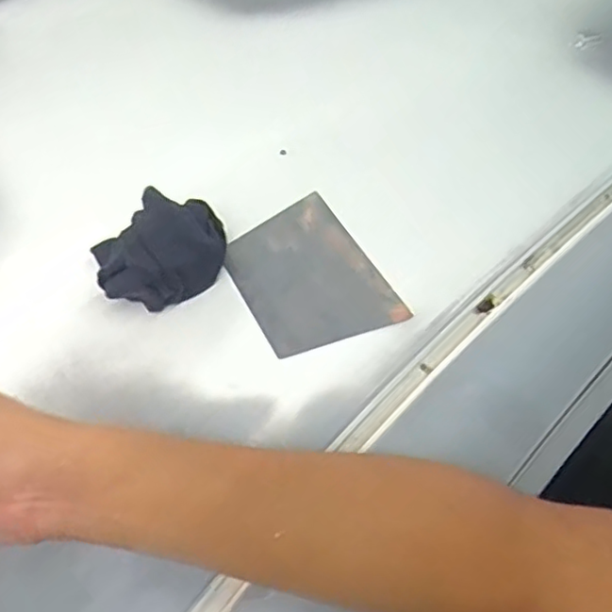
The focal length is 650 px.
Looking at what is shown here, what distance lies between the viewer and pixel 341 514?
325mm

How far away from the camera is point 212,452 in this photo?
33.4 centimetres

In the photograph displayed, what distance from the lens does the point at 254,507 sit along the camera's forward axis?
0.324 meters

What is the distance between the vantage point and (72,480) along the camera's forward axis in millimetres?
319

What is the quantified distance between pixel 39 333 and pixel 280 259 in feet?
0.625

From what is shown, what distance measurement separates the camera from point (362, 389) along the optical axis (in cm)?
42.6

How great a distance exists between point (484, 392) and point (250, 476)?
178mm

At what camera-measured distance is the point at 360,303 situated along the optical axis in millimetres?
467

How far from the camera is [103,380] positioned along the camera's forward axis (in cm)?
45.4

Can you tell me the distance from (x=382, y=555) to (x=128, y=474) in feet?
0.429

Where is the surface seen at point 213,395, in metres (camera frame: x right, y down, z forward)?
(-0.062, 0.060, 0.441)

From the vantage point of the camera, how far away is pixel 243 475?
12.91 inches

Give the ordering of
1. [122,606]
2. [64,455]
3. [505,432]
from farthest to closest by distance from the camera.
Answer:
[505,432] > [122,606] > [64,455]

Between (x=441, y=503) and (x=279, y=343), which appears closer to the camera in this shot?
(x=441, y=503)

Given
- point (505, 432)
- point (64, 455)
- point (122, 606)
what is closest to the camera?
point (64, 455)

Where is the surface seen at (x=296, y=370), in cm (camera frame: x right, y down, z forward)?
(-0.6, 4.3, 44.2)

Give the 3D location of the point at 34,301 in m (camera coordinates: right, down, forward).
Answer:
(-0.213, -0.004, 0.515)

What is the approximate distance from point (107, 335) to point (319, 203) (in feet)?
0.632

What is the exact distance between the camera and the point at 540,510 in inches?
13.33

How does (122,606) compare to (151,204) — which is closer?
(122,606)

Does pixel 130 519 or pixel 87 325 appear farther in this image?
pixel 87 325

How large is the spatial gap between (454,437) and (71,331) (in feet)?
0.950

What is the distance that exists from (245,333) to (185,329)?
0.147 feet
